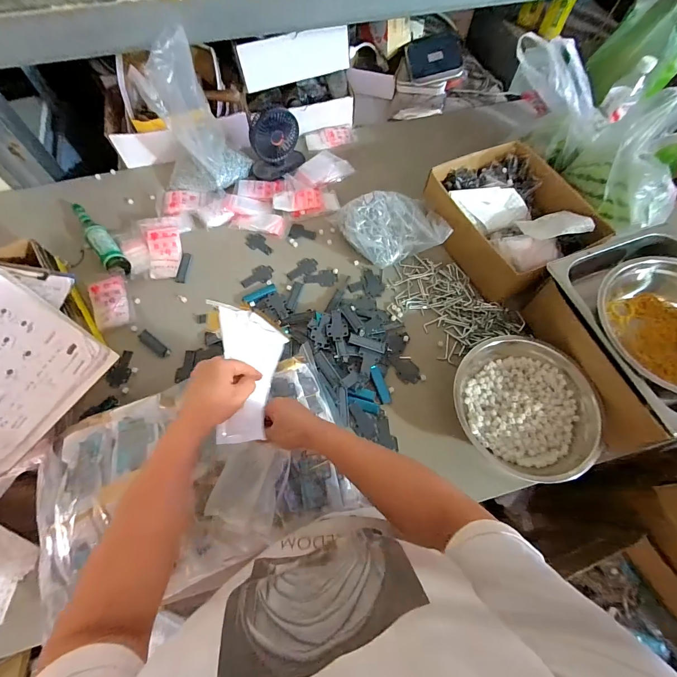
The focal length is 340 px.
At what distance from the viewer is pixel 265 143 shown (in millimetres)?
824

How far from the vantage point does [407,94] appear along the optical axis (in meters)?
1.049

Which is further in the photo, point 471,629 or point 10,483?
point 10,483

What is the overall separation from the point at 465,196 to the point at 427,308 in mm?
276

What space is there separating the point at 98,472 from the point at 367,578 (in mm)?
402

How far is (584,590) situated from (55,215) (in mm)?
1410

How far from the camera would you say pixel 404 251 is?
769 millimetres

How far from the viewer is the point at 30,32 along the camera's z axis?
66.3cm

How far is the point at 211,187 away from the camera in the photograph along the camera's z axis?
0.852 m

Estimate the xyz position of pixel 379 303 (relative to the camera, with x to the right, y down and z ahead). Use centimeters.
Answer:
(9.0, -7.8, 75.3)

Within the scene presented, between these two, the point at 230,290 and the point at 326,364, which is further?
the point at 230,290

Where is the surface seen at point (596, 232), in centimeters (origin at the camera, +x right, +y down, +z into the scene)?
(53.7, -22.2, 71.6)

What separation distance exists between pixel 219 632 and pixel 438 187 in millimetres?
805

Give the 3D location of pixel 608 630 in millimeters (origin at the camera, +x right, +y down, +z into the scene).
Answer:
(181, 196, 230)

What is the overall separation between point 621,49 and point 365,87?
76.2 centimetres

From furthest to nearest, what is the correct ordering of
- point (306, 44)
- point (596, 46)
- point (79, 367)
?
point (596, 46)
point (306, 44)
point (79, 367)

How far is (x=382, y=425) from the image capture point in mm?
636

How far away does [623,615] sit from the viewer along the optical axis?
60.2cm

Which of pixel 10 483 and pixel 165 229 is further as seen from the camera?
pixel 165 229

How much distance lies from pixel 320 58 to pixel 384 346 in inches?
31.30

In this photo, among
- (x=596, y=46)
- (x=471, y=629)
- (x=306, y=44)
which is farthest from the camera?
(x=596, y=46)

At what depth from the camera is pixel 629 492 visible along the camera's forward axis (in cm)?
64.4

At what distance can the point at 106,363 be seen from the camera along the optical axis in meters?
0.570
